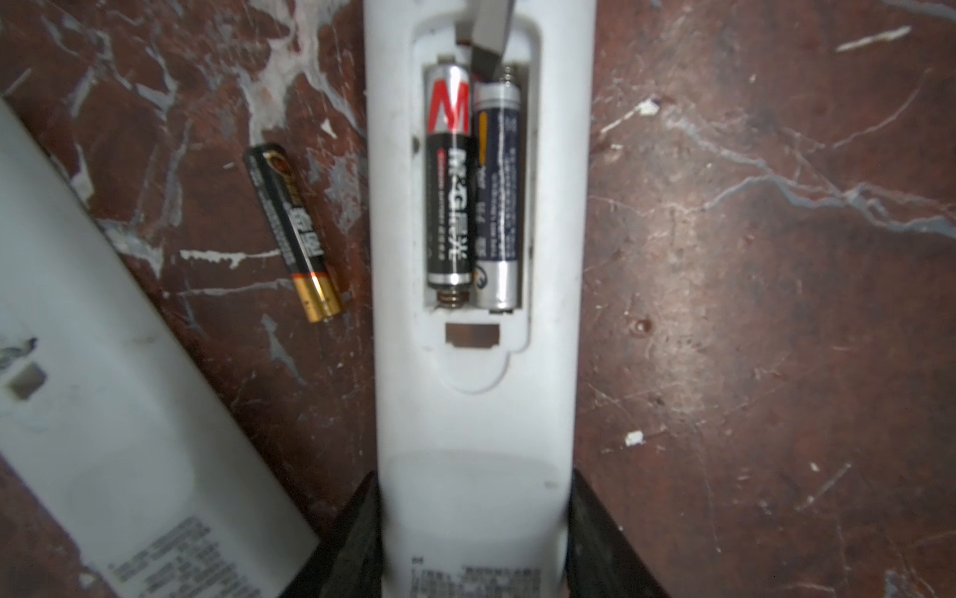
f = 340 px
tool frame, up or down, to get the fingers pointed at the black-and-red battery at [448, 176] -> up
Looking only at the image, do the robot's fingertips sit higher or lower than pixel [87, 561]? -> Higher.
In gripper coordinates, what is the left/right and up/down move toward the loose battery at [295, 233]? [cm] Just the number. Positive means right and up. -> (-4.4, 6.4)
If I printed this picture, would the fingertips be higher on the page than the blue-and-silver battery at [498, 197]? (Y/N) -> N.
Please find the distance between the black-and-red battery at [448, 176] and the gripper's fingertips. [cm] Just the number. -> 7.9
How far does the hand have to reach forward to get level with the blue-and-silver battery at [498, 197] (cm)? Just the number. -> 0.9
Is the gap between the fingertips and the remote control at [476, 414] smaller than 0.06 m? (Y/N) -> Y.
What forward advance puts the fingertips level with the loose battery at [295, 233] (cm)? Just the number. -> 2.1
